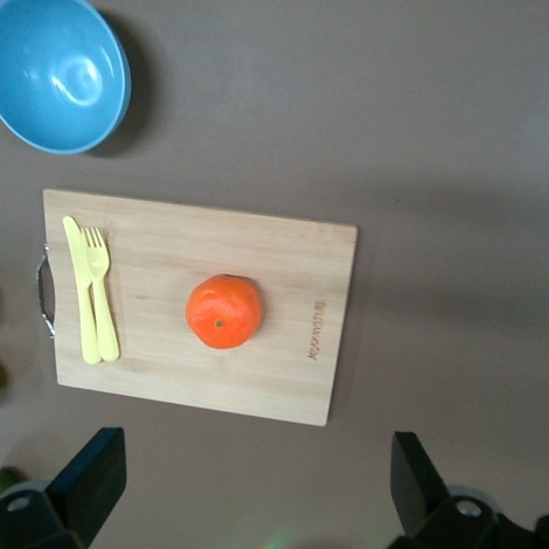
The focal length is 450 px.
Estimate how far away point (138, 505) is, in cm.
61.7
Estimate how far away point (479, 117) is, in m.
0.42
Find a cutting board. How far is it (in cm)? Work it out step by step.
Location: (161, 310)
Opposite edges: (53, 290), (341, 326)
Apparent size = √((341 - 53)² + (326 - 290)²) = 290 px
Real size ≈ 32.5 cm
Depth = focal length × real size / apparent size = 450 × 32.5 / 290 = 50.4 cm
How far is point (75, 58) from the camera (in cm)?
42.4
